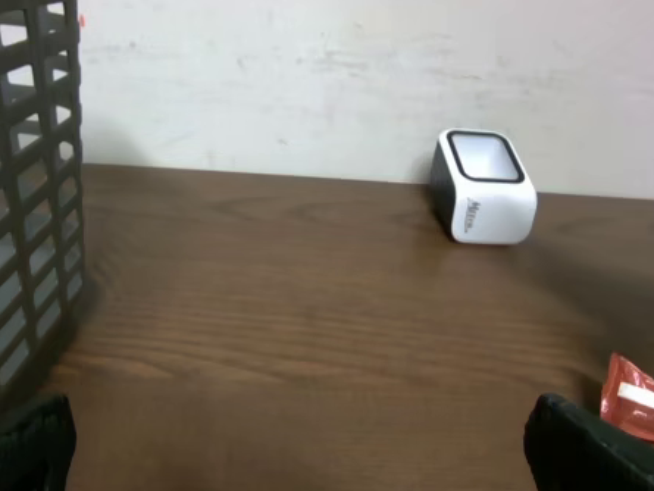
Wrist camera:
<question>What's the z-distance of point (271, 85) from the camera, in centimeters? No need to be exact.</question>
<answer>about 56 cm</answer>
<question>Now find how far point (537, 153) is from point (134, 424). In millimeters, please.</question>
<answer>about 570 mm</answer>
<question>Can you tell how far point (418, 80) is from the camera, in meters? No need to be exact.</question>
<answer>about 0.57 m</answer>
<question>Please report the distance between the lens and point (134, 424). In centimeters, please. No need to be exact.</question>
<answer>about 28 cm</answer>
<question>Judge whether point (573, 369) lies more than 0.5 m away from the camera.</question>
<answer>no</answer>
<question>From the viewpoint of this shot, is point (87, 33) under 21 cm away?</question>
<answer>no</answer>
